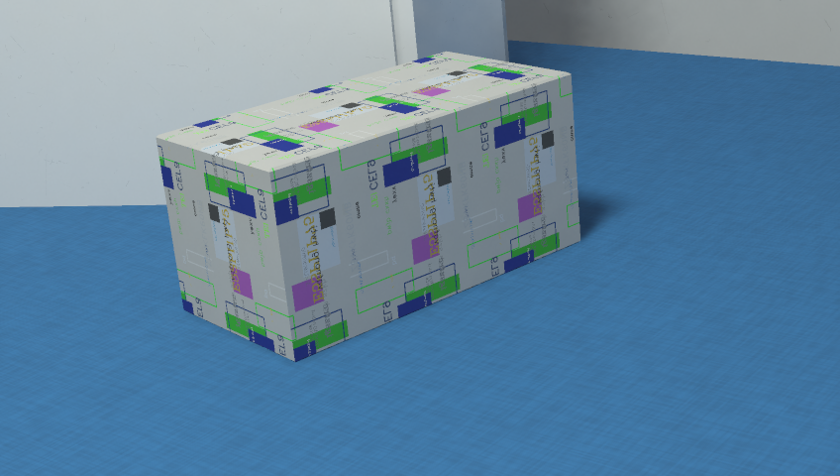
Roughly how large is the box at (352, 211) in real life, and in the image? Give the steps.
True size: about 15.1 cm
Edges: (176, 263), (575, 147)
Size in pixels = sqrt((575 - 176)^2 + (263 - 147)^2) = 416 px
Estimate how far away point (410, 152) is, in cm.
48.3
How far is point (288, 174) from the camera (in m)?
0.452
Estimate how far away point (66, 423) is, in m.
0.444
